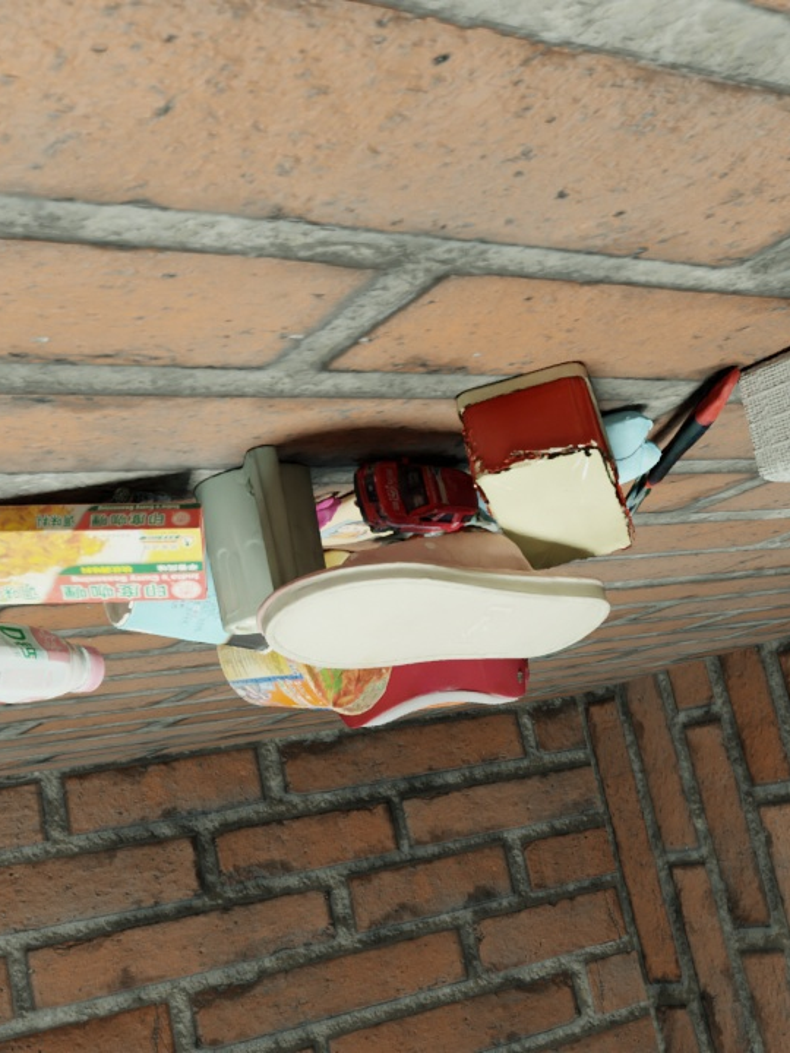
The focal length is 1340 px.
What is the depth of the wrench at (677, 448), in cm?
101.9
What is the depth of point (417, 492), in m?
0.95
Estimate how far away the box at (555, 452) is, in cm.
88.4
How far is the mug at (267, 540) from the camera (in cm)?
91.8
